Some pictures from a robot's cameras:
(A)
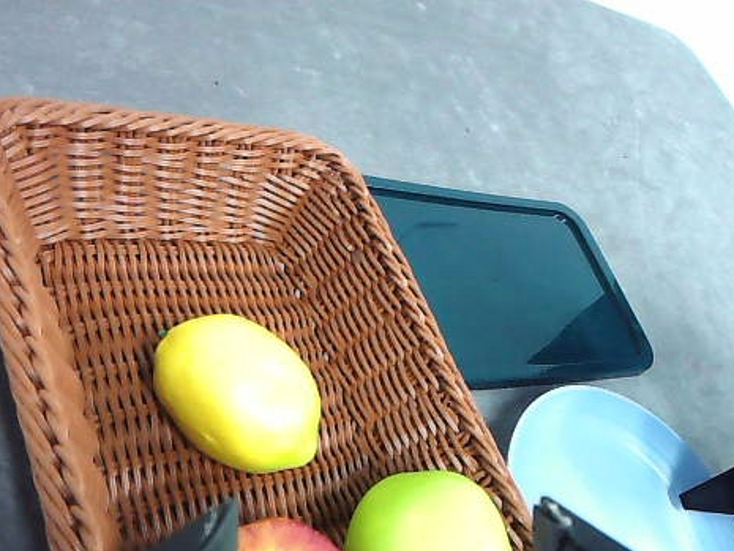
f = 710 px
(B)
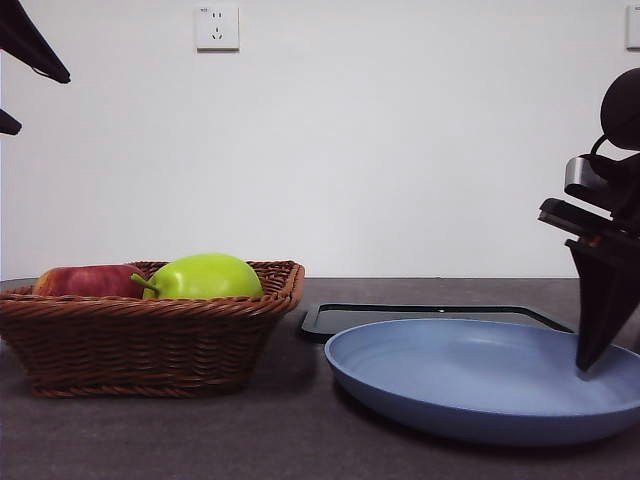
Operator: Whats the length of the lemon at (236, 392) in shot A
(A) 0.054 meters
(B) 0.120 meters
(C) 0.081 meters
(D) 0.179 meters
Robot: C
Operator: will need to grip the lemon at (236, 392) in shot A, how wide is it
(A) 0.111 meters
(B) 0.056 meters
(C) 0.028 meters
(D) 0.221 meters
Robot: B
